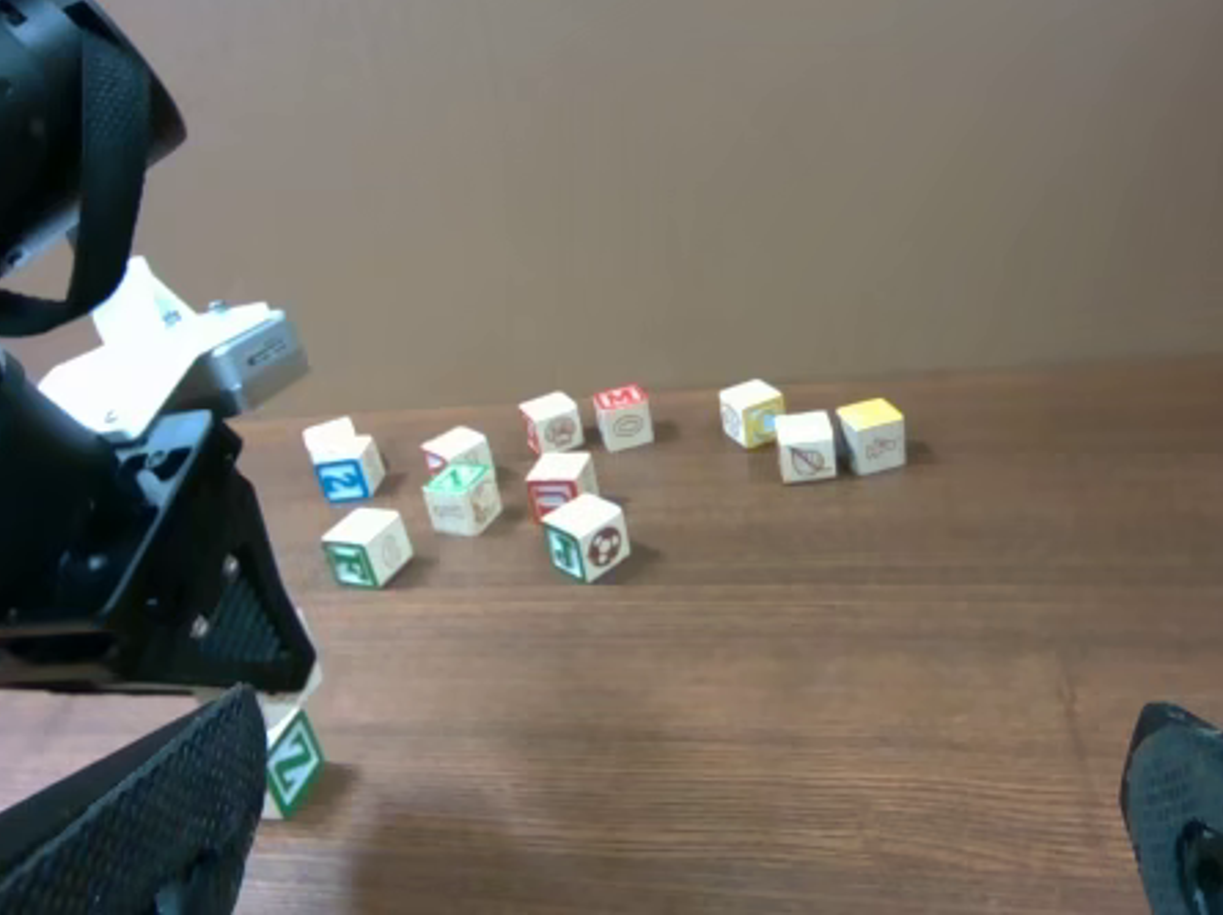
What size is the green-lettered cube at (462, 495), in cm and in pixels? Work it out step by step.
Physical span ≈ 4.1 cm
Endpoints: (454, 466), (473, 535)
Span in pixels = √((473 - 454)² + (535 - 466)²) = 72 px
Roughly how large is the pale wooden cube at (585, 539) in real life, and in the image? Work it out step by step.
Physical span ≈ 4.1 cm
Endpoints: (553, 559), (621, 518)
Span in pixels = √((621 - 553)² + (559 - 518)²) = 79 px
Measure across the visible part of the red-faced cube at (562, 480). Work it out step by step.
Physical span ≈ 3.7 cm
Endpoints: (529, 489), (593, 473)
Span in pixels = √((593 - 529)² + (489 - 473)²) = 66 px
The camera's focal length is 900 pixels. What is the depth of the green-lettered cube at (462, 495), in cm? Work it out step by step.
Depth = focal length × physical span / span in pixels = 900 × 4.1 / 72 = 51.2 cm
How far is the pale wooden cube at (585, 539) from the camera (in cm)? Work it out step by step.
Depth = focal length × physical span / span in pixels = 900 × 4.1 / 79 = 46.7 cm
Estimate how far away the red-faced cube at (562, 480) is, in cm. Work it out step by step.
Depth = focal length × physical span / span in pixels = 900 × 3.7 / 66 = 50.5 cm
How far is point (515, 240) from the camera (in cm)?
61.8
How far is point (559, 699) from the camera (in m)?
0.372
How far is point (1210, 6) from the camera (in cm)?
50.1
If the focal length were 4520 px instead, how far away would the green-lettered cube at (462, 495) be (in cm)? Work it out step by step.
Depth = focal length × physical span / span in pixels = 4520 × 4.1 / 72 = 257.4 cm
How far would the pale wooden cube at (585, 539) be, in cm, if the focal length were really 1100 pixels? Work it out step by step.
Depth = focal length × physical span / span in pixels = 1100 × 4.1 / 79 = 57.1 cm
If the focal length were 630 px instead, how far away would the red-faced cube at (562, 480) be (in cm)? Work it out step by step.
Depth = focal length × physical span / span in pixels = 630 × 3.7 / 66 = 35.3 cm
